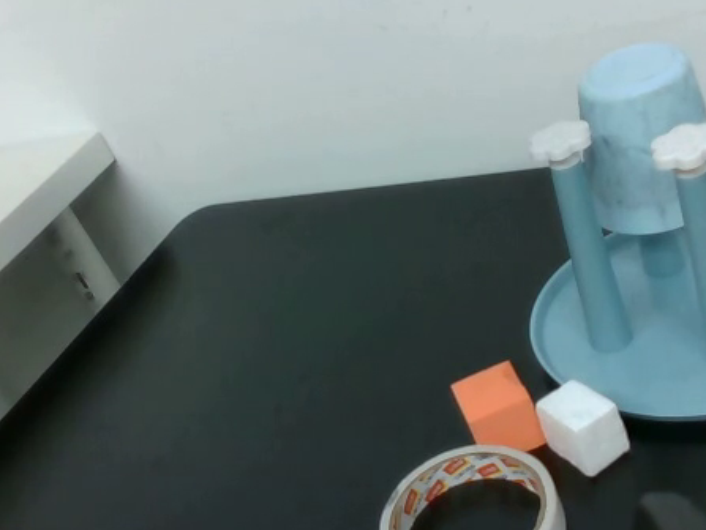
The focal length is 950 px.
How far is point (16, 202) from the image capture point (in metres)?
0.902

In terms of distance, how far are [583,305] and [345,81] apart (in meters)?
0.372

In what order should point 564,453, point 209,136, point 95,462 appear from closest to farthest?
point 564,453 < point 95,462 < point 209,136

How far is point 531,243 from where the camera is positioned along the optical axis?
64.7 cm

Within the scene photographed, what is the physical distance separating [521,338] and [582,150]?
0.152 meters

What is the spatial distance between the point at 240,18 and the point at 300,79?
72 millimetres

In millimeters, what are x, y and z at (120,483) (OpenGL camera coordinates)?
(-150, -142, -608)

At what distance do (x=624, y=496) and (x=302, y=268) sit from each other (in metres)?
0.354

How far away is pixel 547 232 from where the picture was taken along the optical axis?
64.9 cm

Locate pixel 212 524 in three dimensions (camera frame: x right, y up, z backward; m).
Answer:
(-0.081, -0.149, -0.540)

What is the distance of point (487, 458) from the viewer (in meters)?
0.476

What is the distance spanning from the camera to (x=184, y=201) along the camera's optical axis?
3.273 ft

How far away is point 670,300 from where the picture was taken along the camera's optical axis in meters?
0.538

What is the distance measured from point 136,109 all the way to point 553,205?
458 millimetres

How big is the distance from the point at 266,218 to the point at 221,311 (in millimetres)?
133

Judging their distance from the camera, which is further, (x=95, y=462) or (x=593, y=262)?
(x=95, y=462)

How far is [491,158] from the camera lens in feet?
2.643

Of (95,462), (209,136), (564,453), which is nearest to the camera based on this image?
(564,453)

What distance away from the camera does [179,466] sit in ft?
1.958

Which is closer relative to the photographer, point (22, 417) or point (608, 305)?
point (608, 305)

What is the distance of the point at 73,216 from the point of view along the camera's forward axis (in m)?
0.998

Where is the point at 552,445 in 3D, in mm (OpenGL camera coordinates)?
(100, -91, -482)
